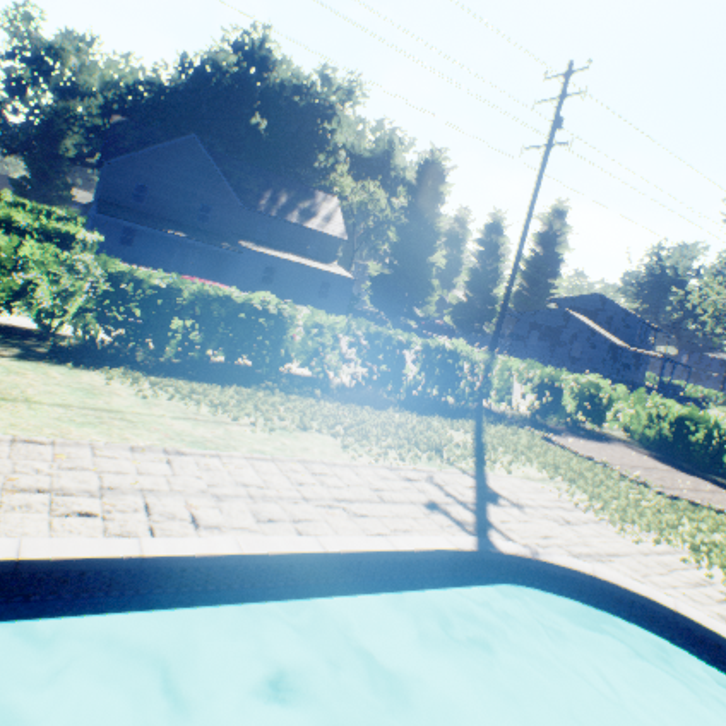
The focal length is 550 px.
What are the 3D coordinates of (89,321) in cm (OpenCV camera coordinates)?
(-571, -98, 1217)

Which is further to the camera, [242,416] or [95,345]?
[95,345]

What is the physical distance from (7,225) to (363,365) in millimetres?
19293

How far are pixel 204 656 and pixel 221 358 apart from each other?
29.4 ft

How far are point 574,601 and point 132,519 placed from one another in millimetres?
5100

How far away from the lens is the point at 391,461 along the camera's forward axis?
30.5ft

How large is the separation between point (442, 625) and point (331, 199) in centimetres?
5268

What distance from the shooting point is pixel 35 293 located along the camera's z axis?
10.7 meters

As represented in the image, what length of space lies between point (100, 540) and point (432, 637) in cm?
384

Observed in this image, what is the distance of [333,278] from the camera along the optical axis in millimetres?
47327

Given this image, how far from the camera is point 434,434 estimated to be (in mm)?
11765

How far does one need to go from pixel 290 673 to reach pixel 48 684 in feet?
6.85

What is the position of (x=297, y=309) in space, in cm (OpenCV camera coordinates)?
(-151, -135, 1314)

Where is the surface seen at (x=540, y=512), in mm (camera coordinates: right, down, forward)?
(2787, 2279, 8624)

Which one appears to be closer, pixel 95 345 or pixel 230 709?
pixel 230 709

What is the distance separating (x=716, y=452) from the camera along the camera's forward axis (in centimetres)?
1588

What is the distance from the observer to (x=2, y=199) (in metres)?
57.2

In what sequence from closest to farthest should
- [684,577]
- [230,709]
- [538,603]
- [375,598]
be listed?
[230,709] < [375,598] < [538,603] < [684,577]

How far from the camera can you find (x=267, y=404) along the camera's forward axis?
10748mm

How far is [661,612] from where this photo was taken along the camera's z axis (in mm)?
6447

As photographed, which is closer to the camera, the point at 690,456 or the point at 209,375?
the point at 209,375

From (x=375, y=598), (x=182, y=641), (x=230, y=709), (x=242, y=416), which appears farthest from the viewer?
(x=242, y=416)

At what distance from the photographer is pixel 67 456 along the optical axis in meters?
6.40
